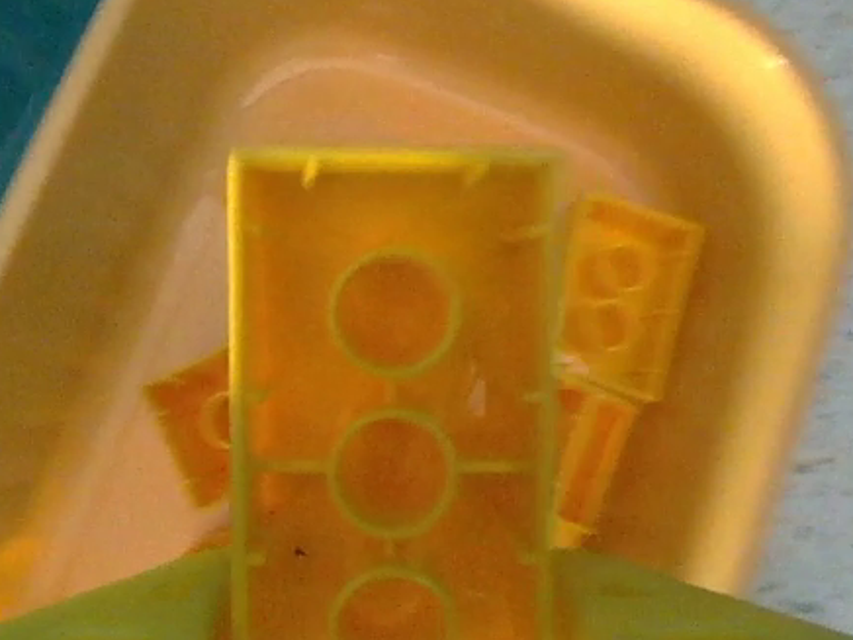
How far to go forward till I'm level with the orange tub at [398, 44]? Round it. roughly 16 cm
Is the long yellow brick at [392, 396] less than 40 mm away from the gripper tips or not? yes
